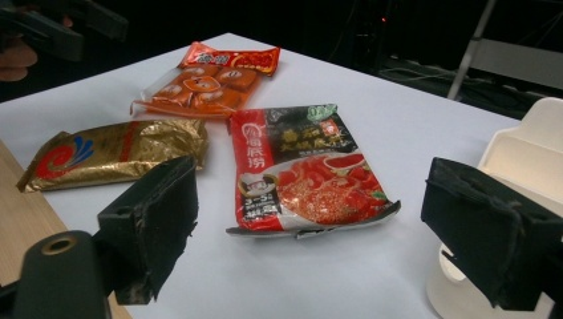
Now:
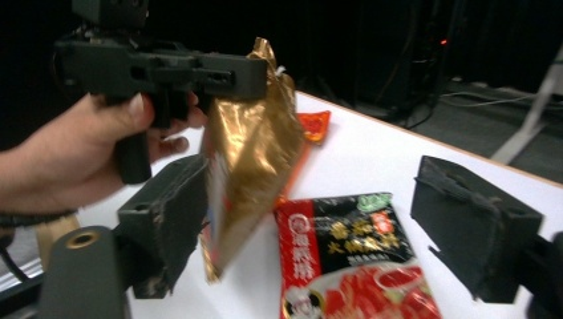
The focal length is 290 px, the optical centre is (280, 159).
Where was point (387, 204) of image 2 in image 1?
[333, 112]
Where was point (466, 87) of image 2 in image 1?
[402, 64]
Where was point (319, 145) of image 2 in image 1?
[269, 76]
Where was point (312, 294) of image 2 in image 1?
[266, 176]
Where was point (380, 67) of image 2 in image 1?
[326, 37]
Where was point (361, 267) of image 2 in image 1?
[311, 156]
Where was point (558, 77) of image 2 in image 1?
[474, 53]
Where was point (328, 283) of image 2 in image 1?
[281, 168]
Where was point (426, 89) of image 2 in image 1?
[368, 63]
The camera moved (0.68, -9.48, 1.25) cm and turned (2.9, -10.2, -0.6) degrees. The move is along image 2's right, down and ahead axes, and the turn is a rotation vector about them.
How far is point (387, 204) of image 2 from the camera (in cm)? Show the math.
Match in image 1: (333, 112)
Lens distortion: small
Without the rotation = (333, 112) rotated by (-2.9, 10.2, 0.6) degrees = (389, 126)
Parallax in y = 126 − 204 = -78 px
Pixels from centre = 126 − 159 = -33 px
Depth = (focal length × move down − pixels from centre × move ahead) ÷ parallax = (290 × (-9.48) − (-33) × 1.25) ÷ (-78) = (-2749.2 − (-41.25)) ÷ (-78) = -2707.95 ÷ (-78) = 34.7 cm
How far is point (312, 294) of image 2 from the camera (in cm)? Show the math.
Match in image 1: (266, 176)
Lens distortion: small
Without the rotation = (266, 176) rotated by (-2.9, 10.2, 0.6) degrees = (318, 191)
Parallax in y = 191 − 294 = -103 px
Pixels from centre = 191 − 159 = 32 px
Depth = (focal length × move down − pixels from centre × move ahead) ÷ parallax = (290 × (-9.48) − 32 × 1.25) ÷ (-103) = (-2749.2 − 40) ÷ (-103) = -2789.2 ÷ (-103) = 27.1 cm
